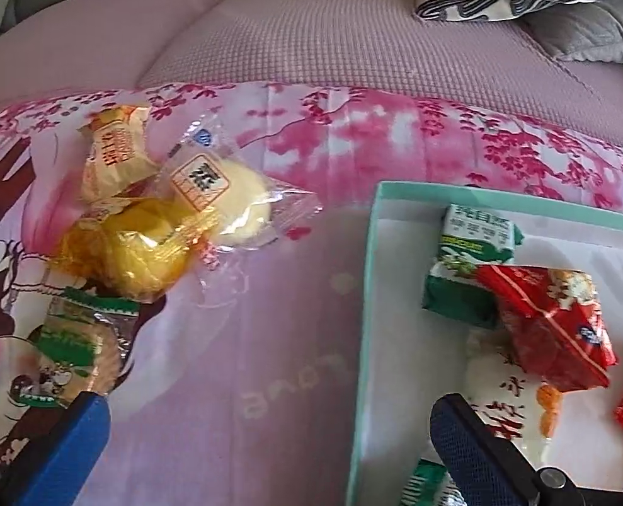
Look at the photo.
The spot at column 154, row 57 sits 473 millimetres from the camera.
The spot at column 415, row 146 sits 274 millimetres from the camera.
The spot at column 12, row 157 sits 290 millimetres from the camera.
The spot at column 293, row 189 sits 215 millimetres from the camera.
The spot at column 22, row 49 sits 531 millimetres from the camera.
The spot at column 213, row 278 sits 217 millimetres from the camera.
